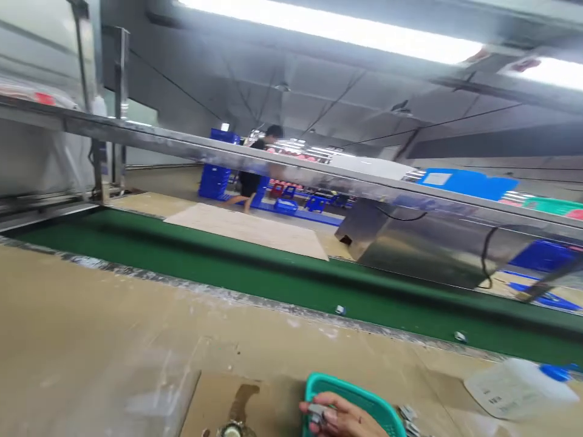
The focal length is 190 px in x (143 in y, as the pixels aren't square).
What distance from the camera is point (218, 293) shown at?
1.692 ft

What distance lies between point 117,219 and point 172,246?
378 mm

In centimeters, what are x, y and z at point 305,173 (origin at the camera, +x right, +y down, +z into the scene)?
(2.4, -12.1, 40.4)

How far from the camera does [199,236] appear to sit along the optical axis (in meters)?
0.78

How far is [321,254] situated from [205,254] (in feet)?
1.82

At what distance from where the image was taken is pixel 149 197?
1.07m

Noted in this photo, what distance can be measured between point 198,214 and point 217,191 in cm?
249.3

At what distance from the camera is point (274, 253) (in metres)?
0.82

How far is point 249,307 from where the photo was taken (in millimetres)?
514

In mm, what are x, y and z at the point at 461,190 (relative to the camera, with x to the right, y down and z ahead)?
(433, -99, 616)

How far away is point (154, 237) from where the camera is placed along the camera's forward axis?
664 mm

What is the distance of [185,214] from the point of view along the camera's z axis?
960 mm

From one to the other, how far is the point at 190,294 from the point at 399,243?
100.0 centimetres

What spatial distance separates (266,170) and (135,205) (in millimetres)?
935

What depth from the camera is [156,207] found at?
0.95 m

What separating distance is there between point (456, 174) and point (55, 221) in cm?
135.9

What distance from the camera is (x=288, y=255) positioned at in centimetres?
84.0

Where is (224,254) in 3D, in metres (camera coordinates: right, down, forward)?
(-0.248, 0.177, 0.675)
